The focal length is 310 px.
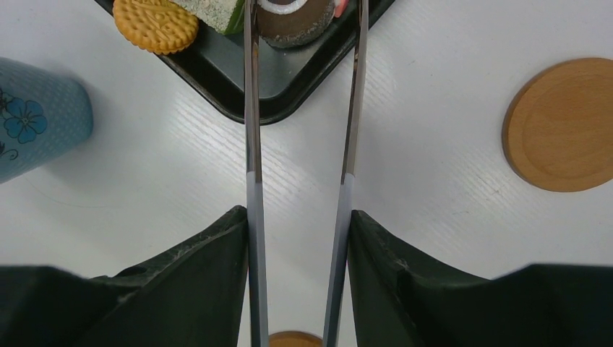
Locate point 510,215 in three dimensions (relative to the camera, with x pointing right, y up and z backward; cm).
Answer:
(15.5, -3.3, -23.2)

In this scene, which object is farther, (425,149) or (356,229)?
(425,149)

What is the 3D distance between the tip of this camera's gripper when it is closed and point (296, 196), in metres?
0.093

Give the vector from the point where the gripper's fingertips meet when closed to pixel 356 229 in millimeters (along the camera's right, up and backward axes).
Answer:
(21, -2, 41)

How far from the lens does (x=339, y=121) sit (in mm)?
224

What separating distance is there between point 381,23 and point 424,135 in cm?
8.2

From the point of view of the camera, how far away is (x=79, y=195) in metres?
0.258

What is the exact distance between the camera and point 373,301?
7.6 cm

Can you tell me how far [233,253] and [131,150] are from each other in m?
0.190

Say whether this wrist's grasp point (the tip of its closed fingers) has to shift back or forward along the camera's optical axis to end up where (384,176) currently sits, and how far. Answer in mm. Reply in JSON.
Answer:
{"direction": "forward", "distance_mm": 83}

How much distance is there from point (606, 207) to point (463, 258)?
4.14 inches

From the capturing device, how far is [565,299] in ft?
0.104

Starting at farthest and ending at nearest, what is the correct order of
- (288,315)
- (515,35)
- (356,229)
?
(288,315) → (515,35) → (356,229)

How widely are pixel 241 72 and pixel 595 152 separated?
0.249m

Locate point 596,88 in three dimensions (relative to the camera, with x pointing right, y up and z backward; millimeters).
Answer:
(189, 54, -199)

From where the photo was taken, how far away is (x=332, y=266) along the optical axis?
147mm

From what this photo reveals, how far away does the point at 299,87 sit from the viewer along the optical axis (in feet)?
0.680

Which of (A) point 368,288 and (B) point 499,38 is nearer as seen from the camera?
(A) point 368,288

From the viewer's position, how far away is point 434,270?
73 millimetres

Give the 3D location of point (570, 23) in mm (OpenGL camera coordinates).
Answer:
(168, 94, -195)

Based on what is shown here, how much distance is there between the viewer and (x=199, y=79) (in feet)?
0.670

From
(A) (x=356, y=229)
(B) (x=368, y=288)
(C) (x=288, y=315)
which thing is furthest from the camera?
(C) (x=288, y=315)

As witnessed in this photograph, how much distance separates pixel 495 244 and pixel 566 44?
14.6cm

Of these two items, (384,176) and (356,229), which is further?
(384,176)

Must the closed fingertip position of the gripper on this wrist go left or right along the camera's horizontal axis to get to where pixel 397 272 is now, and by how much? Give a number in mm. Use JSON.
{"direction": "right", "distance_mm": 23}

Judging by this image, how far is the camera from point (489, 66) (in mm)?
206

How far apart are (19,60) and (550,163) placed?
0.392 meters
